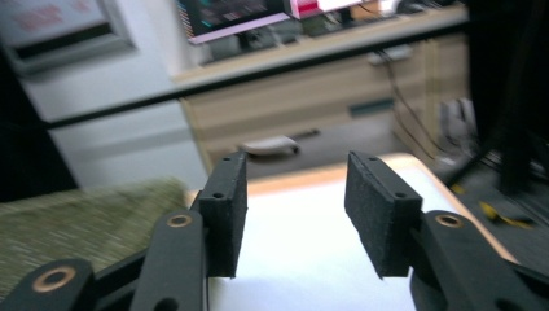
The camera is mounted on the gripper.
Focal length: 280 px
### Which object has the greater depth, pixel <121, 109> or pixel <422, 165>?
pixel <121, 109>

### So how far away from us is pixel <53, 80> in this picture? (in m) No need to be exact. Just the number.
1.4

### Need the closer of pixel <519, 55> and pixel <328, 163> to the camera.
pixel <519, 55>

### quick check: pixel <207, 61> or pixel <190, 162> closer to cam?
pixel <190, 162>

